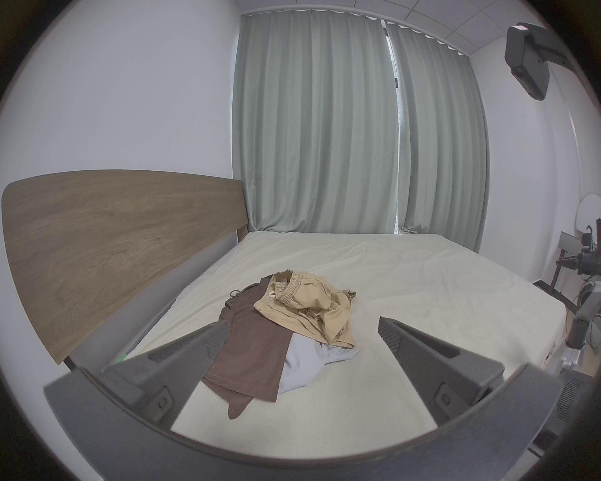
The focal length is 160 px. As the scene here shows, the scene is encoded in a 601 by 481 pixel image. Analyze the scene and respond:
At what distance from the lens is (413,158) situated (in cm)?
124.3

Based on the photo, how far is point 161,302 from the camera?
1.624ft

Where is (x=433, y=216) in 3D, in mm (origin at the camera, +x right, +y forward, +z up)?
(1431, 1427, 258)

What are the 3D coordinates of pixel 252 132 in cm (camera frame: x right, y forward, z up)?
(-41.6, 122.6, 94.2)

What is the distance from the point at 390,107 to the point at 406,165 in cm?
57.1

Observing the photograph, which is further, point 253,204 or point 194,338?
point 253,204

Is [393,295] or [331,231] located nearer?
[393,295]

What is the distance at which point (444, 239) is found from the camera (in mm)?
1283

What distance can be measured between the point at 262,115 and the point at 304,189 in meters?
0.75

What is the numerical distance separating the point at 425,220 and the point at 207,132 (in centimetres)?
206.8

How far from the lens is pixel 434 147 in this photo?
3.821ft

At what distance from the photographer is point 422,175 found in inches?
49.46

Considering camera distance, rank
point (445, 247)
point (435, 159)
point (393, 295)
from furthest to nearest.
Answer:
point (435, 159) > point (445, 247) > point (393, 295)

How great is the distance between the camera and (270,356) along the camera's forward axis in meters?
0.30

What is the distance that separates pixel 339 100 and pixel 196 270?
1.68 metres

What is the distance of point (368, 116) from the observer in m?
1.16

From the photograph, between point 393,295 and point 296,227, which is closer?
point 393,295

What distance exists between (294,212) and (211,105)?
1094mm

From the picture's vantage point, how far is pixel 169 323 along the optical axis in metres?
0.39

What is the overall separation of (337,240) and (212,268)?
0.90m

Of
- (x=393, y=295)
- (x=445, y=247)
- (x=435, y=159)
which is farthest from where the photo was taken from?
(x=435, y=159)

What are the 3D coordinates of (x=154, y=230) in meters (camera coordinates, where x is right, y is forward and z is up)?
(-0.527, 0.465, 0.037)

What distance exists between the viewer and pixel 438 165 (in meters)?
1.25
